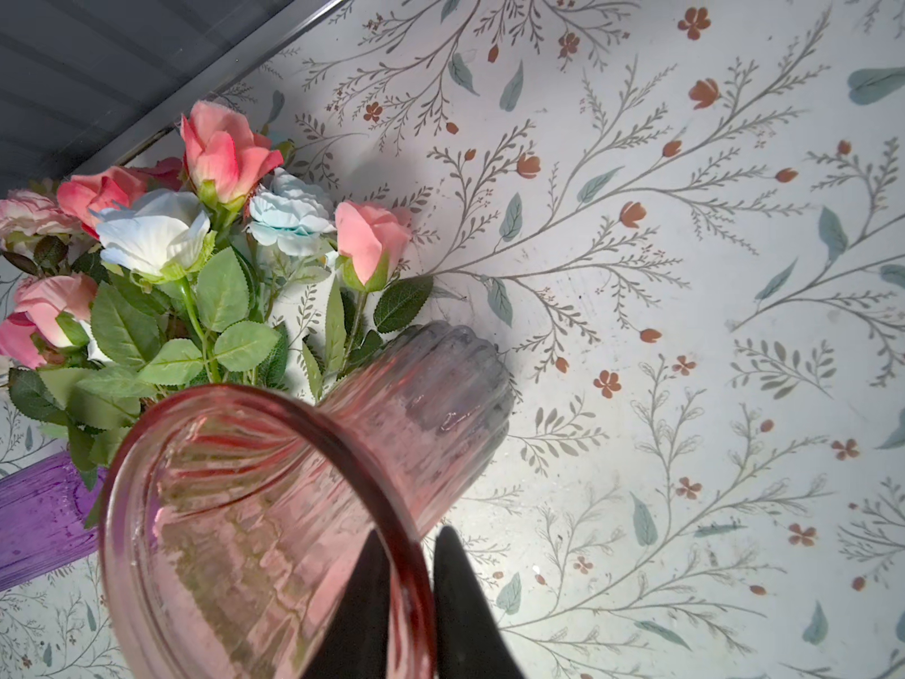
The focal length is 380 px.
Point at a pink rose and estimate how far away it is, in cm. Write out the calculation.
Pixel: (232, 157)
Edge pixels: (190, 177), (249, 125)
Apparent size = sqrt((249 - 190)^2 + (177 - 125)^2) = 79 px
Physical size ≈ 5.1 cm
Distance = focal length * physical size / apparent size = 380 * 5.1 / 79 = 24.5 cm
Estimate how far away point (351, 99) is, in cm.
30.2
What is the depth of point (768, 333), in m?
0.229
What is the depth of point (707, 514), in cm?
24.6
